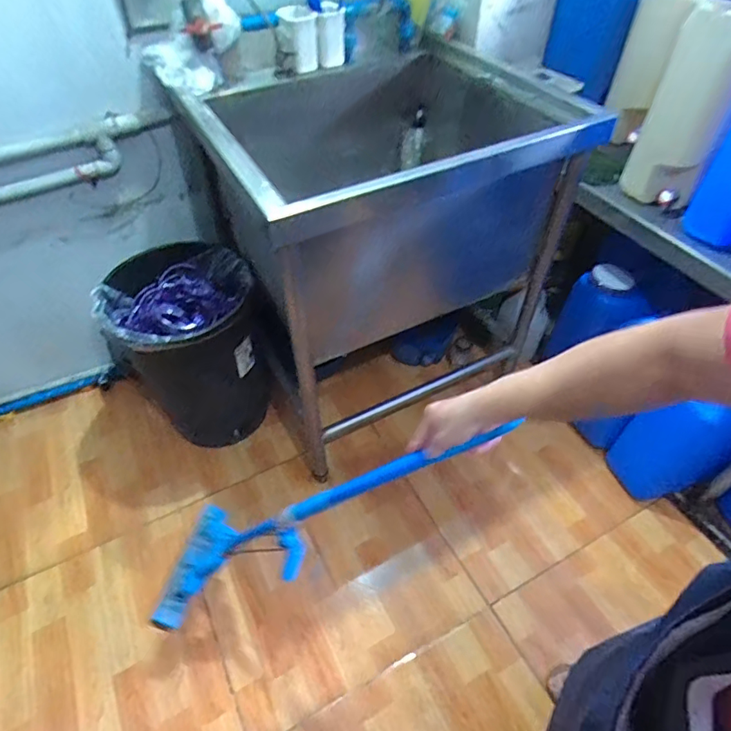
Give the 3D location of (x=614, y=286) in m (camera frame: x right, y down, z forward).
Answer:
(0.722, -0.228, 1.421)

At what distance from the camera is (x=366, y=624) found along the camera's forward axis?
1229mm

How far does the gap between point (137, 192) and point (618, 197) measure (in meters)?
1.340

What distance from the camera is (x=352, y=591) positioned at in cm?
130.2

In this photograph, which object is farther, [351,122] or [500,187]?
[351,122]

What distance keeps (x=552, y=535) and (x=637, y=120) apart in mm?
1208

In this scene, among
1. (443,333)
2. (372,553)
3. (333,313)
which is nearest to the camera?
(333,313)

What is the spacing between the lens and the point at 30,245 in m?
1.414

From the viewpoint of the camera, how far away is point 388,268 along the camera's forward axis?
113.5 cm

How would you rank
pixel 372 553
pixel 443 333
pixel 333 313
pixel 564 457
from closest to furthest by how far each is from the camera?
pixel 333 313
pixel 372 553
pixel 564 457
pixel 443 333

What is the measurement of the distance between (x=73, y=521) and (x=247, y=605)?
590 mm

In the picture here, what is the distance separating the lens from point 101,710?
3.643 ft

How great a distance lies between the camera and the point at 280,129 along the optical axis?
1291 mm

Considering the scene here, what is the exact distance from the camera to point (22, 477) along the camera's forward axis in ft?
4.975

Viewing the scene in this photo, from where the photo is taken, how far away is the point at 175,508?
1.441 meters

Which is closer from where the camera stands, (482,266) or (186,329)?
(186,329)

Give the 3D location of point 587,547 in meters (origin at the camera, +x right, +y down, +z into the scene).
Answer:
(0.623, 0.511, 1.375)

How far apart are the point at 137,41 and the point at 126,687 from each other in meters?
1.501

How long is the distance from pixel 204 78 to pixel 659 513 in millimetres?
1676

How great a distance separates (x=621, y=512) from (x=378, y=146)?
1.300 meters

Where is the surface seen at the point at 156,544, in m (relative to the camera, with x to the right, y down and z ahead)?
(-0.584, 0.500, 1.373)

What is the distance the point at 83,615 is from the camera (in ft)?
4.118

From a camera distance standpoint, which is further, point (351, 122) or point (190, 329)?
point (351, 122)
